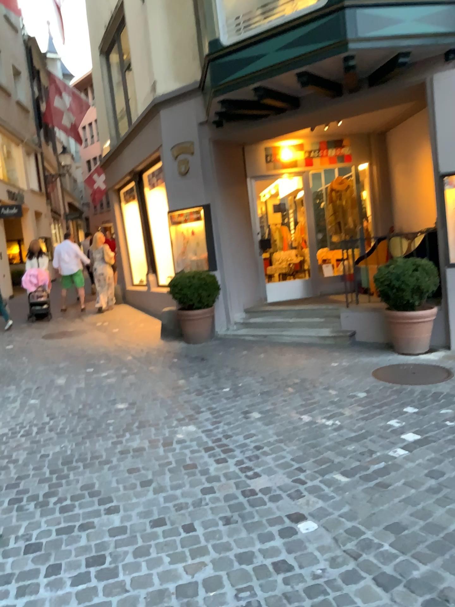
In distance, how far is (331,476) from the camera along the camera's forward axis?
2.91 meters

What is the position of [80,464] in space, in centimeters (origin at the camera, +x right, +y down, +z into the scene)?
(-97, 111, 335)

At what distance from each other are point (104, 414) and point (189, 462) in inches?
54.8

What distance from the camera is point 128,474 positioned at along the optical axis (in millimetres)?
3154

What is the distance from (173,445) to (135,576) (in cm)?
140

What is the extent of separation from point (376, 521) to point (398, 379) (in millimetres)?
2472

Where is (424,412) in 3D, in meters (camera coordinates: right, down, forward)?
(1.49, 0.87, 3.81)

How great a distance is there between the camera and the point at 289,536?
2.38m

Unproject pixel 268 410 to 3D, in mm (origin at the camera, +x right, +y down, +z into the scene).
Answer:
(340, 933, 4160)

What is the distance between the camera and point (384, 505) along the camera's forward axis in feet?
8.41

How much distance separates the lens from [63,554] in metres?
2.35

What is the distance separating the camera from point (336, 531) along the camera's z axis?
2377 mm

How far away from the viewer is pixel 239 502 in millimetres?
2713

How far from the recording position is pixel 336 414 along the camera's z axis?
391 centimetres

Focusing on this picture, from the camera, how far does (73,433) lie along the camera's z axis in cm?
396
